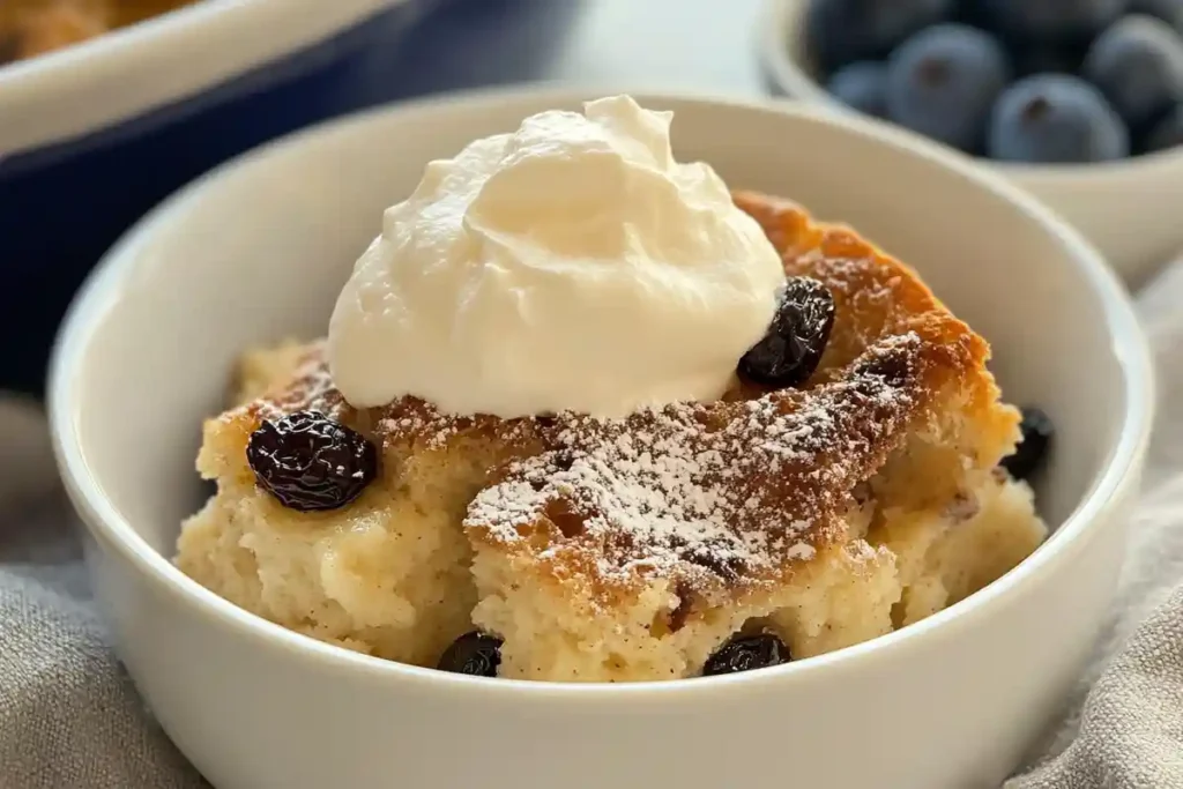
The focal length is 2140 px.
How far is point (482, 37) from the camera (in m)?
0.32
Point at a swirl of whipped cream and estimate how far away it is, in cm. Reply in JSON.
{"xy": [556, 277], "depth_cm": 22.0}
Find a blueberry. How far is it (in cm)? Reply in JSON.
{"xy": [1055, 124], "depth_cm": 32.4}
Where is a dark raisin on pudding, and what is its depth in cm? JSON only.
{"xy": [311, 461], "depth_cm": 21.7}
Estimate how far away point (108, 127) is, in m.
0.27
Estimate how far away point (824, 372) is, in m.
0.23
